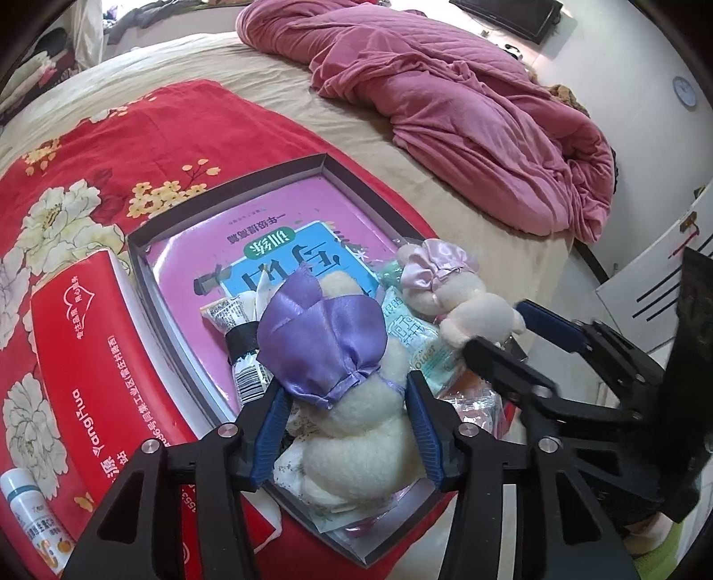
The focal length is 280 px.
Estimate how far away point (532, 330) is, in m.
0.16
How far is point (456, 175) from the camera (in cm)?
34.6
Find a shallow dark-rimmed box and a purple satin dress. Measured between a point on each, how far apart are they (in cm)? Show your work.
Shallow dark-rimmed box: at (311, 161), depth ≈ 26.8 cm
Purple satin dress: at (332, 370), depth ≈ 9.5 cm
Difference in the image plane ≈ 18.3 cm
Depth difference = 26.8 − 9.5 = 17.3 cm
Straight-line distance = √(difference in the image plane² + depth difference²) = √(18.3² + 17.3²) = 25.2 cm
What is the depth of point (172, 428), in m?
0.09
